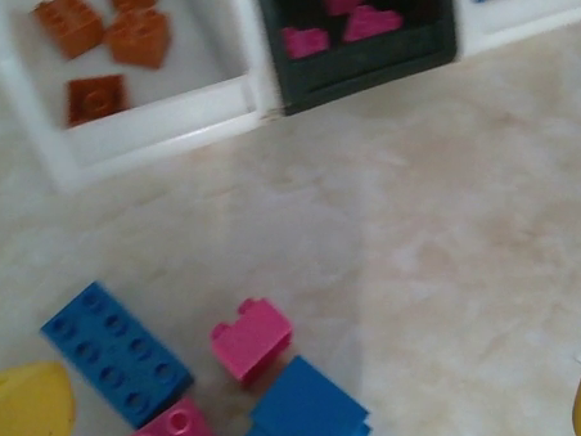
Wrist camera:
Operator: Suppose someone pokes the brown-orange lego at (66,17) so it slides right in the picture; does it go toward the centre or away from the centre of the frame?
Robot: toward the centre
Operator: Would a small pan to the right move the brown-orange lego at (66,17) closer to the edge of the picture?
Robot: yes
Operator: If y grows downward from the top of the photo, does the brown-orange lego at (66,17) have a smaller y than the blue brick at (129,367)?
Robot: yes
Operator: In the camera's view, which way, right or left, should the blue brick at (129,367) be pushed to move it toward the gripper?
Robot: right
